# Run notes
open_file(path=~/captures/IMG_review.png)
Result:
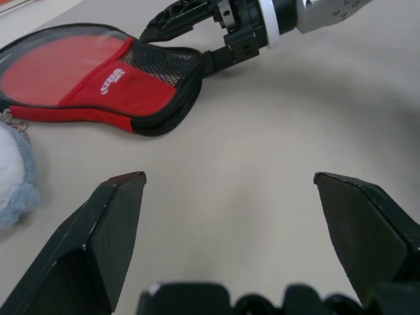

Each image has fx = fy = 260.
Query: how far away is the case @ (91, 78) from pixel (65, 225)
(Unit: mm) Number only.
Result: 251
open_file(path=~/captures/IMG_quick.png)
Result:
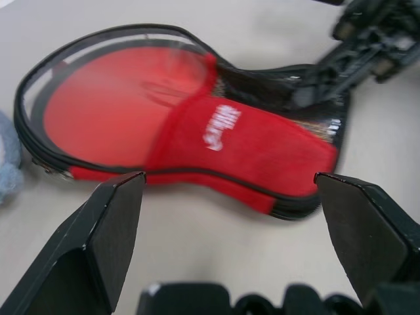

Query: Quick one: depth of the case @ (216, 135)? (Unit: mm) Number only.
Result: 185
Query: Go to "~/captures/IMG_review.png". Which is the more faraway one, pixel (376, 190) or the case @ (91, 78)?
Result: case @ (91, 78)
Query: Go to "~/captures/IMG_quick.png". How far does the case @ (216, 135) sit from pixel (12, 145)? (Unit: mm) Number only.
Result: 143
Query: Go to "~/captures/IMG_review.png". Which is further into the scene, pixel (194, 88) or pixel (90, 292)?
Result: pixel (194, 88)
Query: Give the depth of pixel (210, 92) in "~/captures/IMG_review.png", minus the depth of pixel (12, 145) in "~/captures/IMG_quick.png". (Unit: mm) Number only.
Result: 107
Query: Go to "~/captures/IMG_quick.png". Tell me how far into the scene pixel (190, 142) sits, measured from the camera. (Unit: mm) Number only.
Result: 183
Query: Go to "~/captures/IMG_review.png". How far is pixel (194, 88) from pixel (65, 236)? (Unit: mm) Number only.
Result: 227
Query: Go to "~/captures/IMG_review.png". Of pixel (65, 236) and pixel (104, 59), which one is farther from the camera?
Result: pixel (104, 59)
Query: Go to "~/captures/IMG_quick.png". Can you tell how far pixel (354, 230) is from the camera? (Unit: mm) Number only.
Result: 77
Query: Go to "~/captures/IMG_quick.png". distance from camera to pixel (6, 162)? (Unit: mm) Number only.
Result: 167
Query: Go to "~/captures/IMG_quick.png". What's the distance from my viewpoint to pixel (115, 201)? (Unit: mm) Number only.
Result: 71
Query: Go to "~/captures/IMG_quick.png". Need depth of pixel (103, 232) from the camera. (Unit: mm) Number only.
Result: 63
